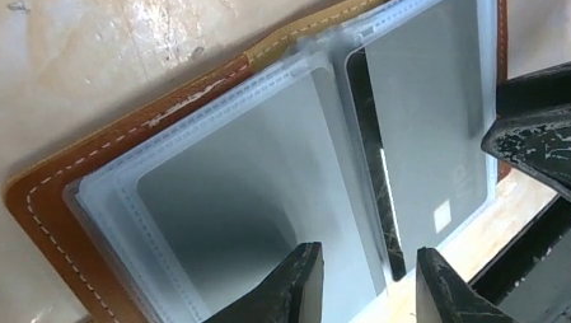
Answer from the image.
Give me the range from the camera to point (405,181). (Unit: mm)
Looks like 171mm.
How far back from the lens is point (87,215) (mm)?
Roughly 119mm from the viewpoint.
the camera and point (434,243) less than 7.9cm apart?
Nope.
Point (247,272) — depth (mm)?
About 146mm from the camera.
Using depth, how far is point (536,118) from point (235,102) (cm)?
Straight line: 9.7cm.
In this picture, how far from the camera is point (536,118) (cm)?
Maybe 16.6cm.
